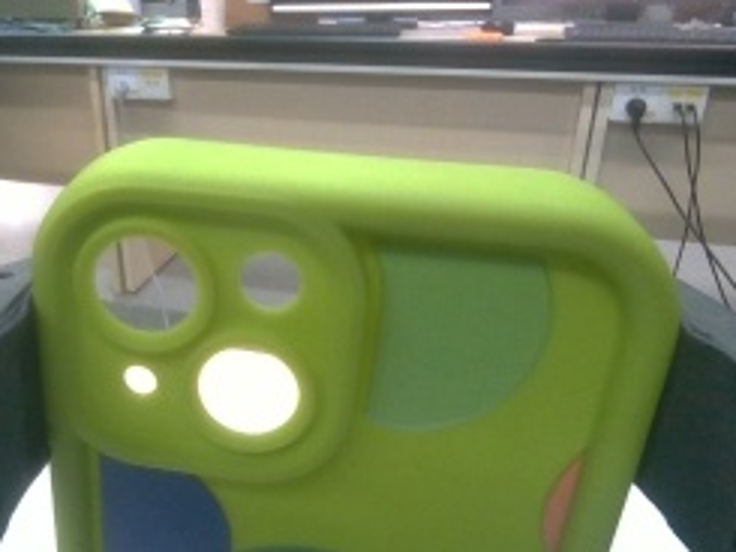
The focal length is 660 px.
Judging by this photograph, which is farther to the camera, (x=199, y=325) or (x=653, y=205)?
(x=653, y=205)

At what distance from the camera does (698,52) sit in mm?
1023

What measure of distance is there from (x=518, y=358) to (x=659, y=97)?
1506 mm

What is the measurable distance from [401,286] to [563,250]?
1.8 cm

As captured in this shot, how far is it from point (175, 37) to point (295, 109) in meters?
0.525

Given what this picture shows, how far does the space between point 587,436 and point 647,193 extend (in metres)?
1.562

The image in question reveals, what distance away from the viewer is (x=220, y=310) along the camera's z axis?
7.9 cm

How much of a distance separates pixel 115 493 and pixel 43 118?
1.809 m

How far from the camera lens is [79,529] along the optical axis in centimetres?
8.8

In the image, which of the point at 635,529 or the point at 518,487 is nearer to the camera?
the point at 518,487

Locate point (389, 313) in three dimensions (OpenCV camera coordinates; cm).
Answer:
(0.2, 0.4, 8.1)

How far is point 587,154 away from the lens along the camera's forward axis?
1505mm

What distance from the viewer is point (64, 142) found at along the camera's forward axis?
1.653m

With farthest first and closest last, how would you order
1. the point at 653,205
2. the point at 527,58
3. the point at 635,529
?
the point at 653,205 → the point at 527,58 → the point at 635,529

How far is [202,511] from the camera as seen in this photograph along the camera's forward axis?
8.8 centimetres

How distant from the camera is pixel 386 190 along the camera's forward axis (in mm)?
75

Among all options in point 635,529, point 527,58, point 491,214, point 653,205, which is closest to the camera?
point 491,214

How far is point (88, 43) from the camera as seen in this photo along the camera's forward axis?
106.8 centimetres

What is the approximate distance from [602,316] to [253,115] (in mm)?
1567

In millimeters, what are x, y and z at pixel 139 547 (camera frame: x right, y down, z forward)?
(-32, 39, 90)

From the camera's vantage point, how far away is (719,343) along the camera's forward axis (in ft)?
0.271

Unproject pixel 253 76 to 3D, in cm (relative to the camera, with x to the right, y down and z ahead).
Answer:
(-27.3, -47.8, 152.0)

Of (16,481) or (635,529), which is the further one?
(635,529)
